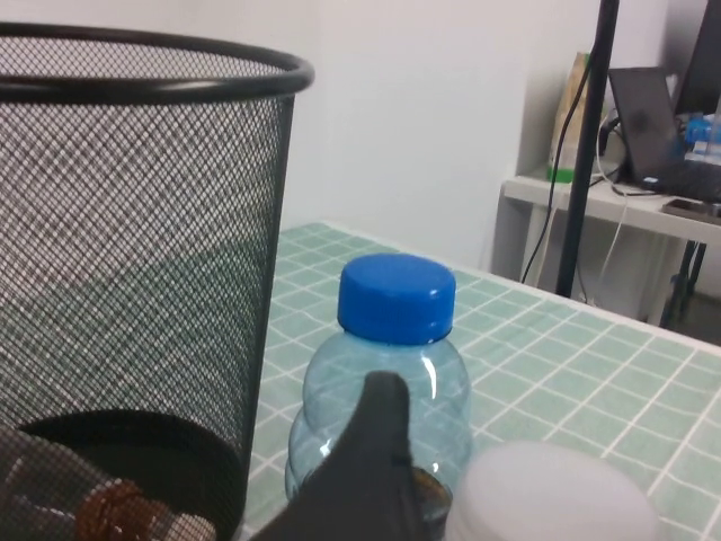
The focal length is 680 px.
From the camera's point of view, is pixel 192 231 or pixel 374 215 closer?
pixel 192 231

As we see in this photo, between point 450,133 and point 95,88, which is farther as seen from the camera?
point 450,133

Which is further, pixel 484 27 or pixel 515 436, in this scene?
pixel 484 27

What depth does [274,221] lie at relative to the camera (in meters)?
0.33

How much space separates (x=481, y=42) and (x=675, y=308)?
185.7cm

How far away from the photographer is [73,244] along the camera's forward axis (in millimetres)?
260

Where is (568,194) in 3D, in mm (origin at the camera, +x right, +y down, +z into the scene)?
(380, -153, 1224)

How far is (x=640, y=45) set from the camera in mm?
1571

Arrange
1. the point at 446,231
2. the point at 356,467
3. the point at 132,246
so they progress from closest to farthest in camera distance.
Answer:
the point at 356,467, the point at 132,246, the point at 446,231

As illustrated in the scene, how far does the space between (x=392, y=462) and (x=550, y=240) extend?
1.31 m

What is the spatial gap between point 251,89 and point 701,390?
0.47 metres

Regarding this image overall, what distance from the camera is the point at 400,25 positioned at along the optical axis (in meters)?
0.93

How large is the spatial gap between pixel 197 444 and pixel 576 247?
536mm

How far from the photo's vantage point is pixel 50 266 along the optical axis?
264 millimetres

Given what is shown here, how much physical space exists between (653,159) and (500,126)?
32.5 centimetres

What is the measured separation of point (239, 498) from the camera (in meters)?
0.38

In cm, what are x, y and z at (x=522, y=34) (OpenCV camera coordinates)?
(28.2, -41.7, 116.5)

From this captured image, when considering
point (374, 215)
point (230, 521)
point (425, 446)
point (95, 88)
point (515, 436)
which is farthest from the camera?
point (374, 215)

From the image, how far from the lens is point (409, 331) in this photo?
22.0 centimetres

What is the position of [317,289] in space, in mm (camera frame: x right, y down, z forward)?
(-38, 9, 667)

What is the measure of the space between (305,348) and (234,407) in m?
0.22

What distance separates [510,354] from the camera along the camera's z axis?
58.3cm

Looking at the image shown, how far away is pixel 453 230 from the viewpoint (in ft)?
3.92
